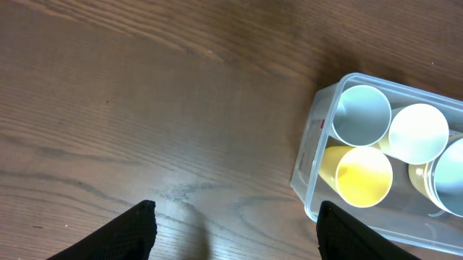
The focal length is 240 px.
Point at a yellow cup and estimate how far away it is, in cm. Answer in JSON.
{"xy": [356, 169], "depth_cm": 32.1}
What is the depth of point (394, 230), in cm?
33.1
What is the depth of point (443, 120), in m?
0.289
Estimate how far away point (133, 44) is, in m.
0.344
